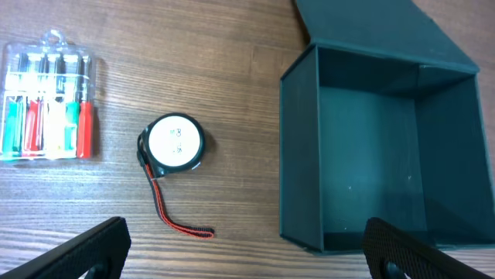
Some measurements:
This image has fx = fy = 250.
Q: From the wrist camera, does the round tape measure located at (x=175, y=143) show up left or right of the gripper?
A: left
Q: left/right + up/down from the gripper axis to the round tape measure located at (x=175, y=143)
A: left: 2.5in; down: 1.1in
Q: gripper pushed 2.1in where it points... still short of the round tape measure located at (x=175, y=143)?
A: yes
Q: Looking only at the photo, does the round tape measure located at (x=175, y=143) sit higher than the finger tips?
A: yes
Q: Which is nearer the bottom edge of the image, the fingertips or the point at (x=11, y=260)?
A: the point at (x=11, y=260)
